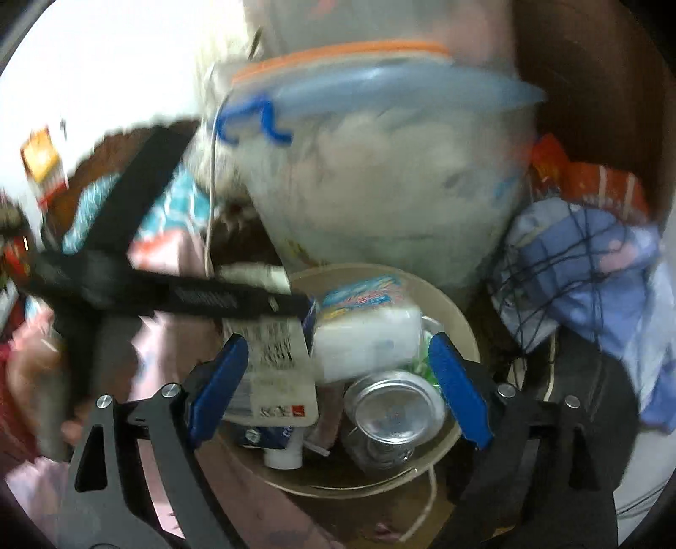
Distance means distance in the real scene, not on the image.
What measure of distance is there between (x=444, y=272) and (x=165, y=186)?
9.94 inches

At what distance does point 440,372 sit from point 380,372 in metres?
0.05

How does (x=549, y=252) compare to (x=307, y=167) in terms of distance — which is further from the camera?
(x=549, y=252)

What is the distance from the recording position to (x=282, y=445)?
0.461 feet

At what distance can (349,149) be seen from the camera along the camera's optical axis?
20.7 centimetres

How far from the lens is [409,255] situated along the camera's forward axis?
0.829 feet

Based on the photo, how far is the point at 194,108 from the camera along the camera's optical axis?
1796 millimetres

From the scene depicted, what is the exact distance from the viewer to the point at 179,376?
19.0 cm

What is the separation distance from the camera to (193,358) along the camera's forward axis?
22.4 cm

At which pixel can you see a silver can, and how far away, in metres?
(393,409), 0.143 metres

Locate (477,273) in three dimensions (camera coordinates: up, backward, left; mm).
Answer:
(-3, -333, -198)

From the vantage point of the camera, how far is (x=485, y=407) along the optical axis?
6.4 cm

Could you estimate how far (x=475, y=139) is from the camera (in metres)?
0.16

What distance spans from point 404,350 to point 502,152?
8.80 inches

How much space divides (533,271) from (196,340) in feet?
1.58

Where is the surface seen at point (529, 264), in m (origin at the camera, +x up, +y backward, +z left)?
(0.011, -0.340, -0.310)

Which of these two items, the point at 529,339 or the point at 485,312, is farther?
the point at 485,312

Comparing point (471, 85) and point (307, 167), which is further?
point (307, 167)
